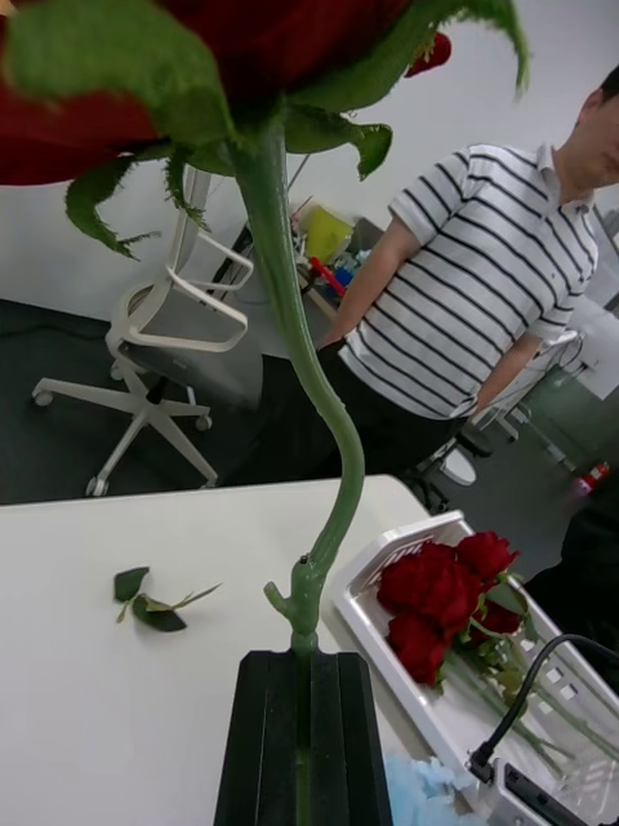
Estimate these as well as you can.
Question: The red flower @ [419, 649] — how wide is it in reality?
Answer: 0.05 meters

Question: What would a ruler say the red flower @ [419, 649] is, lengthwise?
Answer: 0.08 meters

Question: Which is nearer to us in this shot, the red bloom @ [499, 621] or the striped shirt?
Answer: The red bloom

